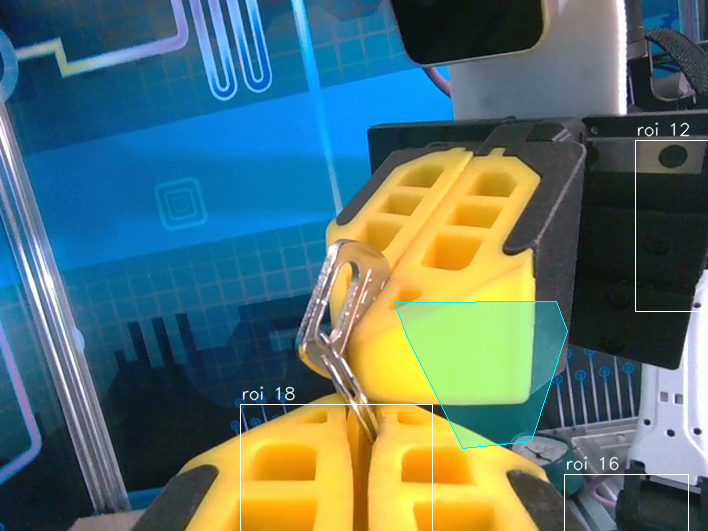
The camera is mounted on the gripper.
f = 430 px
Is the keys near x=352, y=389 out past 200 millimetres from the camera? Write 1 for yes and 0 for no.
0
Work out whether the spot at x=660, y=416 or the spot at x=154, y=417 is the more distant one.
My answer is the spot at x=154, y=417.
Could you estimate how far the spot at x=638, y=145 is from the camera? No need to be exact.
112 millimetres, roughly.
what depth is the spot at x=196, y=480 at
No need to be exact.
Somewhere near 60 millimetres.
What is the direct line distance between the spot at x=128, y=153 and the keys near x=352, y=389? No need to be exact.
Around 704 millimetres.
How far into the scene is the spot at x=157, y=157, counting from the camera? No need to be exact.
That's 659 millimetres.
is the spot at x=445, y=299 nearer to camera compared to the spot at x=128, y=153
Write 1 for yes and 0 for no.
1
